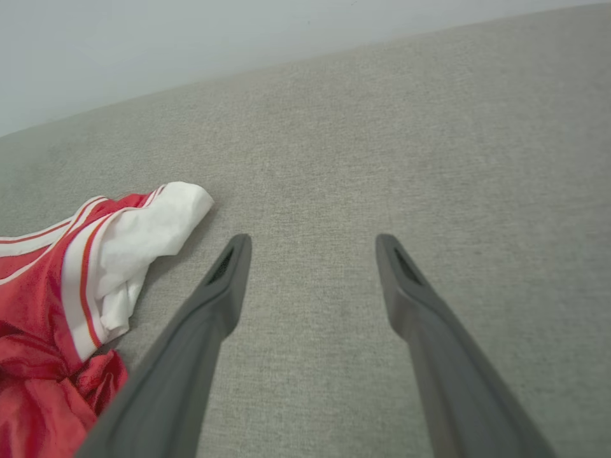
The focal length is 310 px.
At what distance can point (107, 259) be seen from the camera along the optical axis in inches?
7.81

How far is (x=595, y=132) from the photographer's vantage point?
0.648 feet

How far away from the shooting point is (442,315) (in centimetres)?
7.6

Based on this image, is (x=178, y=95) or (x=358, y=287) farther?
(x=178, y=95)

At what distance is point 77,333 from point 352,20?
1.677ft

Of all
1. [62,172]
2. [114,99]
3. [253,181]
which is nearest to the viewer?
[253,181]

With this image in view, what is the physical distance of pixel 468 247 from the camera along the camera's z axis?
0.583ft

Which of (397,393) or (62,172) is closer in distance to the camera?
(397,393)

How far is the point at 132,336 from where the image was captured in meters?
0.204

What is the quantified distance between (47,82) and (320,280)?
724 mm

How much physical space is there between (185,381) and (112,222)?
0.574 feet

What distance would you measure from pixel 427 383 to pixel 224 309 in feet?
0.176

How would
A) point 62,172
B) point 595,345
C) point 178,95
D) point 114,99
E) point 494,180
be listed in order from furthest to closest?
1. point 114,99
2. point 178,95
3. point 62,172
4. point 494,180
5. point 595,345

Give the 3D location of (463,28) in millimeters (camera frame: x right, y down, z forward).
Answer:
(164, -208, 311)

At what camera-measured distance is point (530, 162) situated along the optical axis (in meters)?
0.197

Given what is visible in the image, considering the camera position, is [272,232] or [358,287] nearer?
[358,287]

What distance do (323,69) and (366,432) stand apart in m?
0.320

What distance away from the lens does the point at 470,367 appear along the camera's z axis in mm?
64

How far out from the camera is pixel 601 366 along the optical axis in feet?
0.447

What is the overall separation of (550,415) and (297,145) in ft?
0.750

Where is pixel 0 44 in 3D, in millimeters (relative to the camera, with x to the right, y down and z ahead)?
(-547, -332, 527)

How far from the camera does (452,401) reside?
0.061 m

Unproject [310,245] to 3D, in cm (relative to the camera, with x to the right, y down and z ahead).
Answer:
(0.3, 1.1, 20.3)
